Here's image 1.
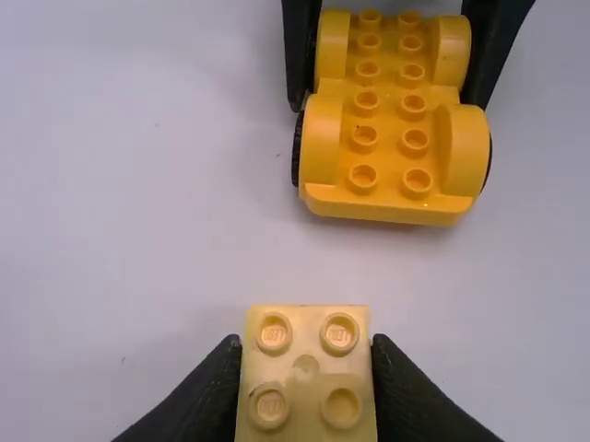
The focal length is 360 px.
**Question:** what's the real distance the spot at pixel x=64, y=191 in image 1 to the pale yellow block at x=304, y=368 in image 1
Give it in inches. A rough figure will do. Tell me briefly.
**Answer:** I get 5 in.

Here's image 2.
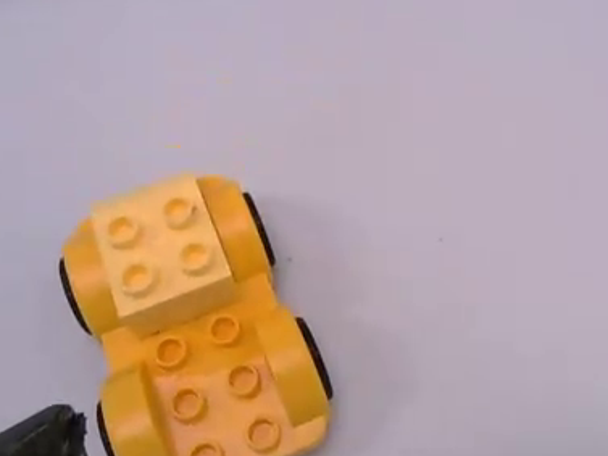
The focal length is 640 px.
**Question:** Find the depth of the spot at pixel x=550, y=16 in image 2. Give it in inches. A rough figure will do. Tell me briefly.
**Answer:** Maybe 11 in.

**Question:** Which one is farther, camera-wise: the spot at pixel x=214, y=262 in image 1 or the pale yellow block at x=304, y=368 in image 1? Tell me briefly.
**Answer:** The more distant is the spot at pixel x=214, y=262 in image 1.

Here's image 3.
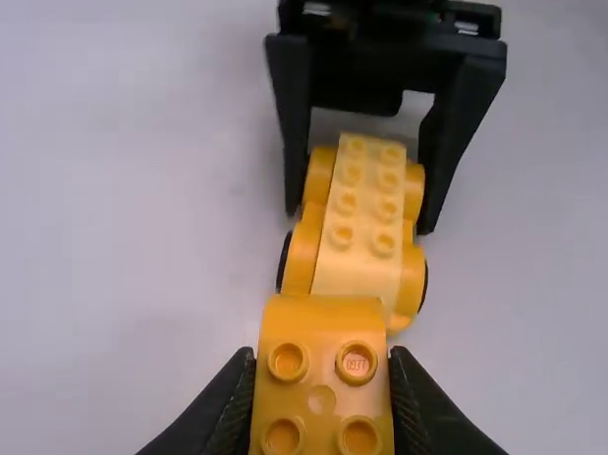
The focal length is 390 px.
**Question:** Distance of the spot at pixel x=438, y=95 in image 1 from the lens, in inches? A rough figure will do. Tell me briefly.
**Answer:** I'd say 5 in.

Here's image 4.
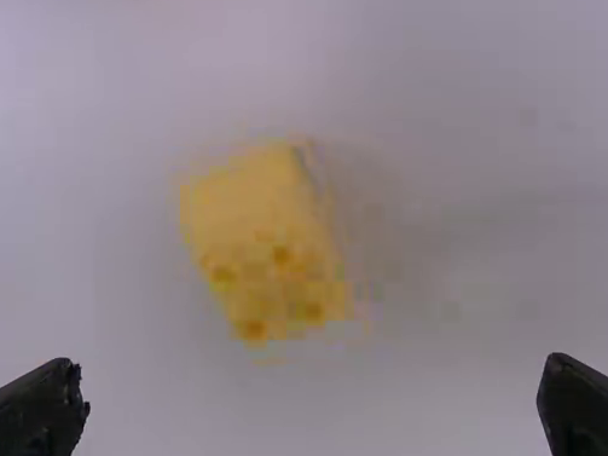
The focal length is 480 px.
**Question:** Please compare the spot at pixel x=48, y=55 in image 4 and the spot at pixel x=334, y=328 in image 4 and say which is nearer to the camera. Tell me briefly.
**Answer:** I'd say the spot at pixel x=48, y=55 in image 4.

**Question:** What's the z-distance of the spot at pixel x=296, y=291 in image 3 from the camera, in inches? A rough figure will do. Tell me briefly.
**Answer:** About 6 in.

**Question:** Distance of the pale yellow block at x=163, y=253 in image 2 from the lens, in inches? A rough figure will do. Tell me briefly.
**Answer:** Approximately 7 in.

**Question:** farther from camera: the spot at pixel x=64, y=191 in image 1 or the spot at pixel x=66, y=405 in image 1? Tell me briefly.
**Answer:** It's the spot at pixel x=64, y=191 in image 1.

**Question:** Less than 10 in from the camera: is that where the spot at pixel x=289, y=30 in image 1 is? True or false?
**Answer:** true

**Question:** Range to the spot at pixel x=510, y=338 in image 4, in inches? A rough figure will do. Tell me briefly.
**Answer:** 6 in or so.

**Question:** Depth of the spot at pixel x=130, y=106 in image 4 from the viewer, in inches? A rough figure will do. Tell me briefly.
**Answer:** The camera is 5 in from the spot at pixel x=130, y=106 in image 4.

